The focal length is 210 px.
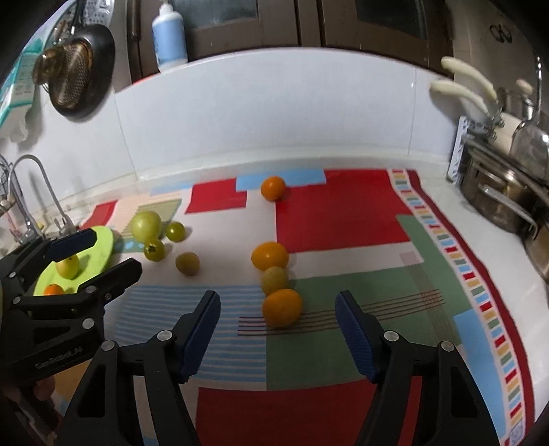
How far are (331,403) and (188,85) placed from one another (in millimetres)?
463

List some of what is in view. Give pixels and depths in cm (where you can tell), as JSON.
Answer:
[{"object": "tap", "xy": [50, 191]}, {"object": "blue bottle", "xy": [170, 38]}, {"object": "brownish fruit", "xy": [275, 280], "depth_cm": 18.9}, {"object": "small orange", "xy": [53, 290]}, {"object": "yellow-green fruit", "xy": [68, 267]}, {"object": "patterned cloth", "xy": [343, 213], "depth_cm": 29.4}]

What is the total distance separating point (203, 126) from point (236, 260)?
26.1 centimetres

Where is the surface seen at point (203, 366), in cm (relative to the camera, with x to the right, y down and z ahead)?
(-6.3, 11.1, 14.8)

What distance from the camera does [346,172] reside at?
0.36 metres

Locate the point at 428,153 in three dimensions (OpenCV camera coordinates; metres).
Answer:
(0.341, -0.188, 0.363)

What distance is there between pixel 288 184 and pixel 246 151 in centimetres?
10.4

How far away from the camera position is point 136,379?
0.13 m

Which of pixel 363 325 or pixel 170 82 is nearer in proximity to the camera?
pixel 363 325

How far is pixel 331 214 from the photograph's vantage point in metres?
0.29

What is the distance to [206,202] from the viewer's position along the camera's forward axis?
34.7 cm

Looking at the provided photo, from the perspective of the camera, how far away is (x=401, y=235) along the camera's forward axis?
251 mm

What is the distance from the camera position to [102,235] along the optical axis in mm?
278

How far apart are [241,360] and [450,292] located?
9.09 inches

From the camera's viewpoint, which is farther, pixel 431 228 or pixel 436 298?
pixel 431 228

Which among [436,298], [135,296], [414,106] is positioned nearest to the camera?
[436,298]

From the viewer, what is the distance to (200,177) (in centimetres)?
38.0

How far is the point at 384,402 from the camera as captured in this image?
40 millimetres
